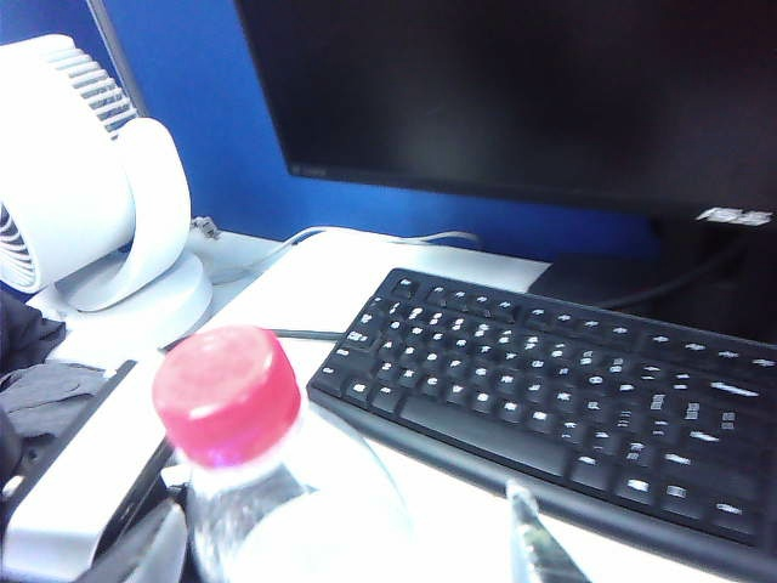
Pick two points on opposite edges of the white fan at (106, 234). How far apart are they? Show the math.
True span ≈ 24.2 cm
Endpoints: (106, 73), (106, 326)
Span in the image = 326 - 73 = 253 px
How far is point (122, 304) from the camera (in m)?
0.57
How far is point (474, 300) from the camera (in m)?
0.44
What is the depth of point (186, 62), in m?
0.65
